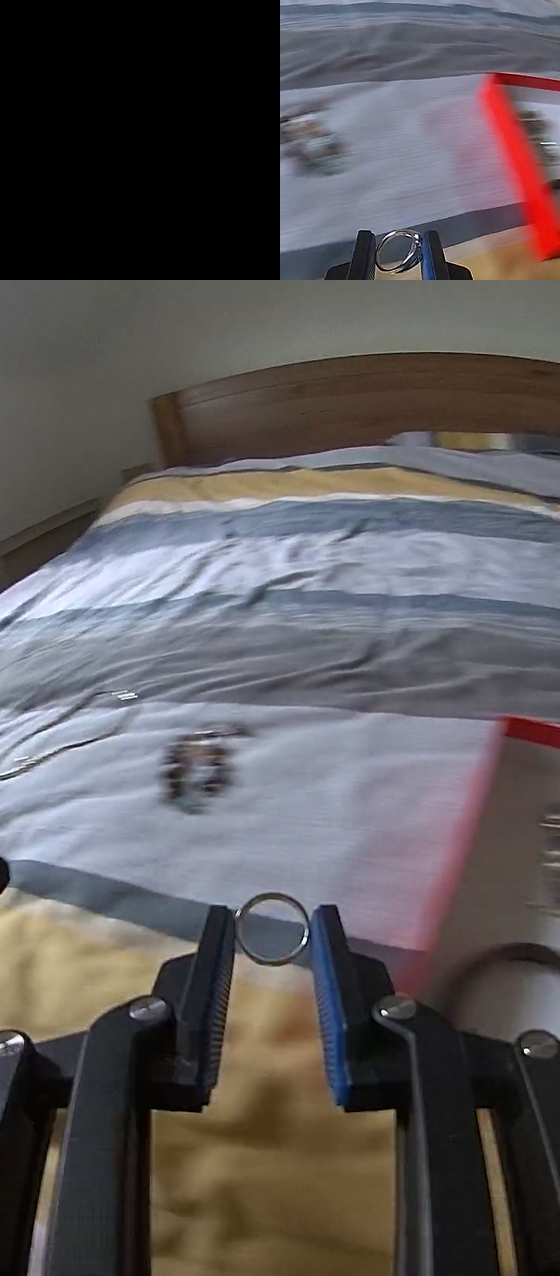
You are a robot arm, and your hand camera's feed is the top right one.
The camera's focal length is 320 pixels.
I want to know how far point <363, 117> is from the camera. [centimeters] No need to be exact. Just the number. -> 31
What's the camera's distance to point <509, 96>? [centimeters] No need to be exact. Just the number. -> 37
I want to know how far point <477, 52> is from the camera. [centimeters] No need to be exact. Just the number. -> 46
Is point <420, 106> or is point <499, 14> the farther one from the camera? -> point <499, 14>
What's the range from the camera to point <500, 165>? [centimeters] No need to be exact. Just the number. -> 30
What's the camera's distance to point <509, 183>? [centimeters] No need to be exact. Just the number. -> 29
